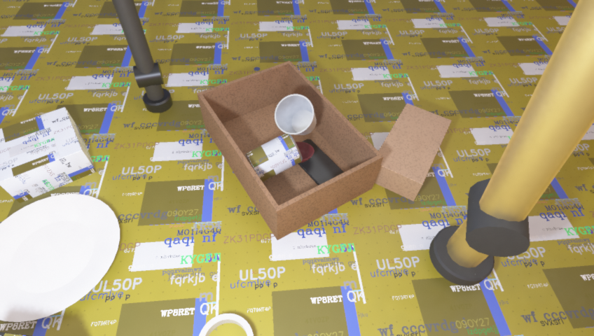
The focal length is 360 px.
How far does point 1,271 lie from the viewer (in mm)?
689

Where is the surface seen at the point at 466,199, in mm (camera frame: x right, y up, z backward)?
(397, -75, -839)

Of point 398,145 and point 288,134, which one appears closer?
point 288,134

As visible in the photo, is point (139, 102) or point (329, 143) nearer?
point (329, 143)

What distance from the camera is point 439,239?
0.735 meters

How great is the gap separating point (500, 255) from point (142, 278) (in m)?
0.657

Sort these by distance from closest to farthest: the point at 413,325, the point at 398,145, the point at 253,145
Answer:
the point at 413,325, the point at 398,145, the point at 253,145

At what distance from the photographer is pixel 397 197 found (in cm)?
83.5

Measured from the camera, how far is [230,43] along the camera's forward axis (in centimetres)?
118.8

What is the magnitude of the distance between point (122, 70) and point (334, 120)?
0.685m

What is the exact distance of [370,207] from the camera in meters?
0.816

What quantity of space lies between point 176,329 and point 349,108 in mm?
696

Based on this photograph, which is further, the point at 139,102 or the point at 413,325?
the point at 139,102

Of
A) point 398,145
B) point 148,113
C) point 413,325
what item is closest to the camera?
point 413,325

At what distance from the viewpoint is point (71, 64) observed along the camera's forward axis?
109.0 cm

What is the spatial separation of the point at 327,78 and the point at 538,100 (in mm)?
729

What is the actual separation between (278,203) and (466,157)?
501 millimetres

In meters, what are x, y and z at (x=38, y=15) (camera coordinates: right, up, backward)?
(-0.905, 0.535, -1.250)

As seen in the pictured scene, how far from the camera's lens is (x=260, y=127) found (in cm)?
95.3

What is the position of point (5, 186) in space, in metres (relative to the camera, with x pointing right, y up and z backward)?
(-0.606, -0.039, -0.744)

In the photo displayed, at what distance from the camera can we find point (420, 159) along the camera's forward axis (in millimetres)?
819

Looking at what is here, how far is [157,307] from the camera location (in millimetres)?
666

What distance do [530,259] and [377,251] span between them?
32.2cm
